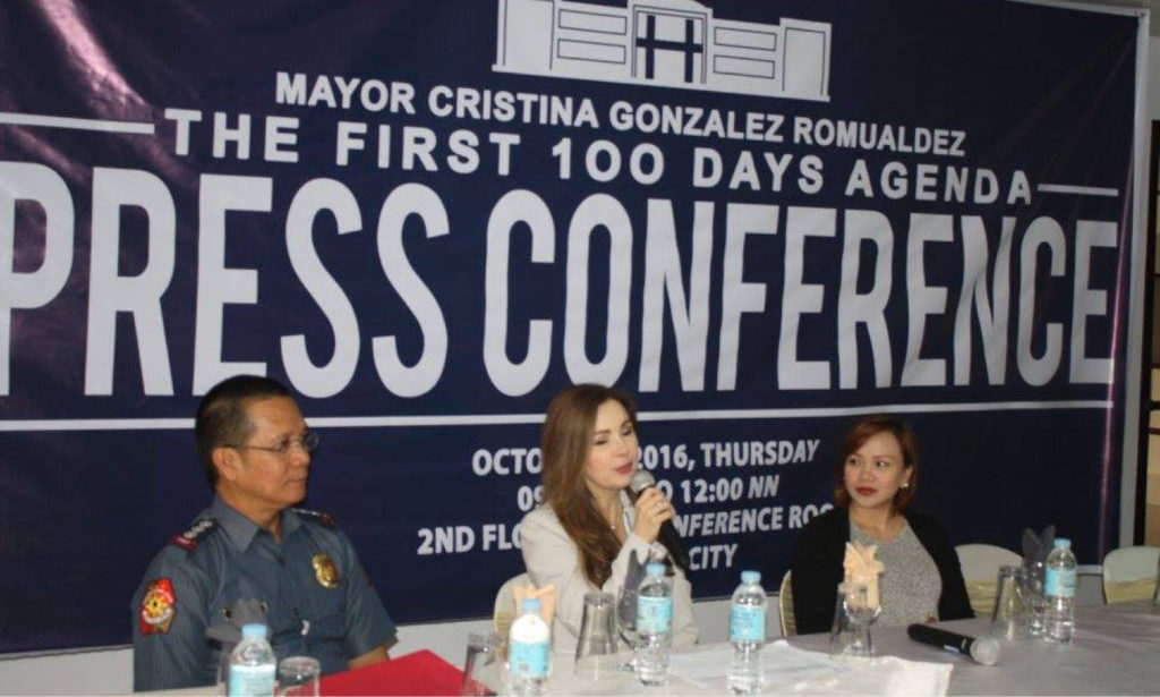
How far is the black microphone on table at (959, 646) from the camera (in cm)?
276.6
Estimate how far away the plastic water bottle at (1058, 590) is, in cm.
299.6
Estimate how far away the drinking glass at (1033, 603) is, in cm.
302.7
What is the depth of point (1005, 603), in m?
3.00
